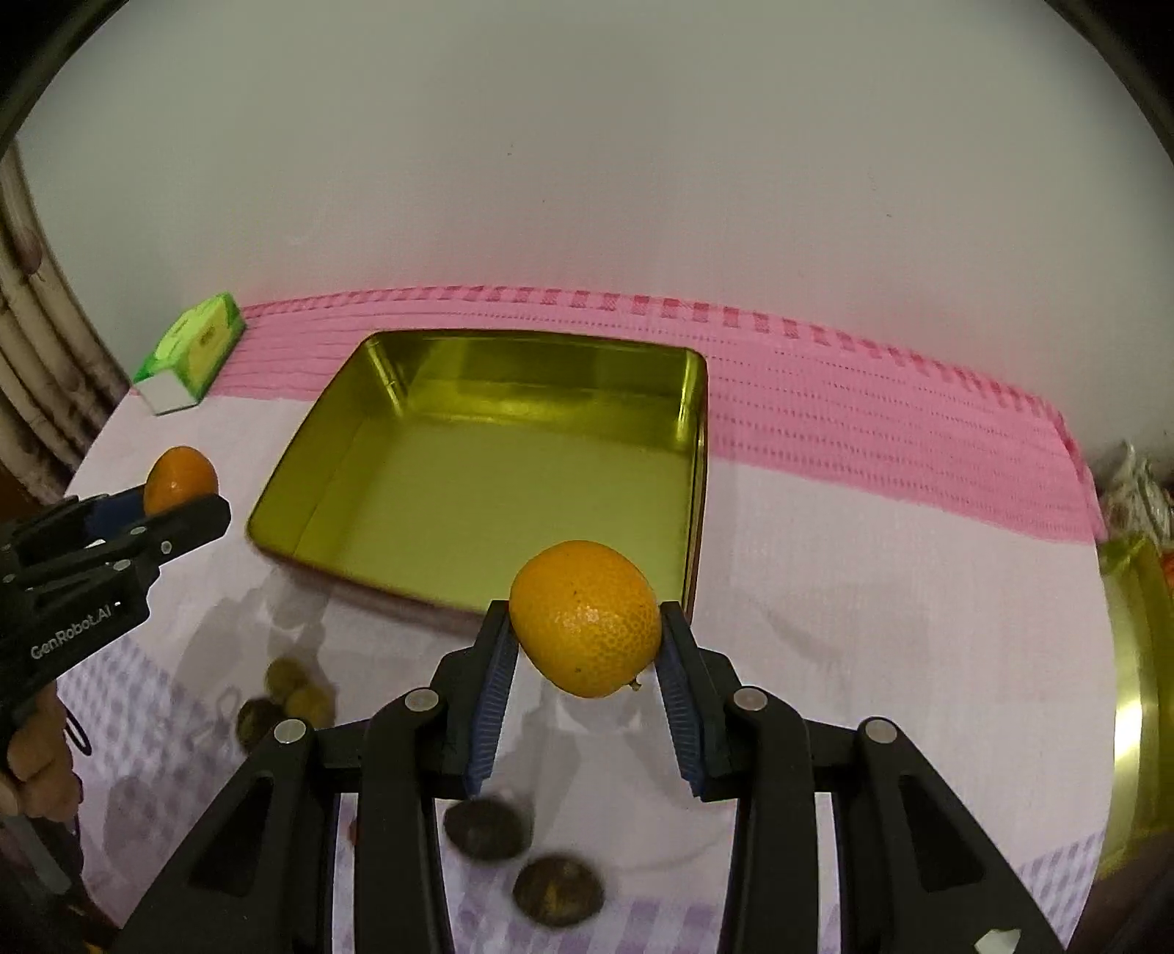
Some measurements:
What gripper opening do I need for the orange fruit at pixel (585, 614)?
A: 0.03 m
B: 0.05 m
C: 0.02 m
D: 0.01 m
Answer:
A
